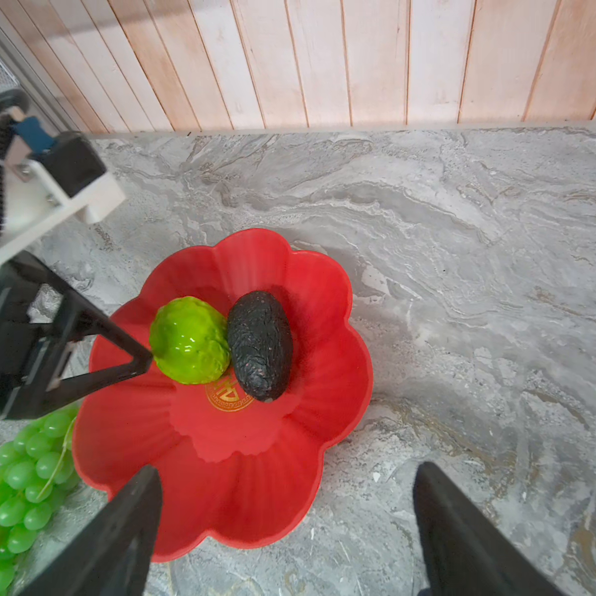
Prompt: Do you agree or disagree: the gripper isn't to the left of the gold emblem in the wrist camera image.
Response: agree

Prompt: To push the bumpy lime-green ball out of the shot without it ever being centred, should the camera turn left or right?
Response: right

